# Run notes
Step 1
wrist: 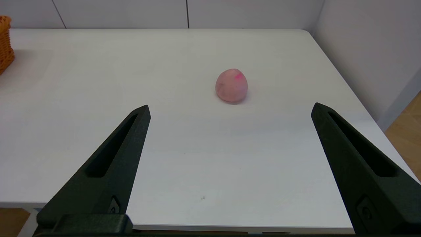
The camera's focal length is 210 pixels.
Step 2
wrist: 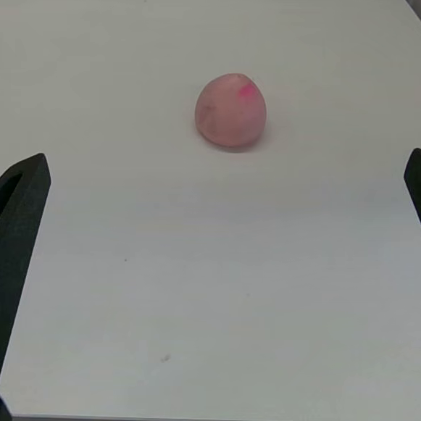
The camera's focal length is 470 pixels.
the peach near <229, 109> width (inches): 2
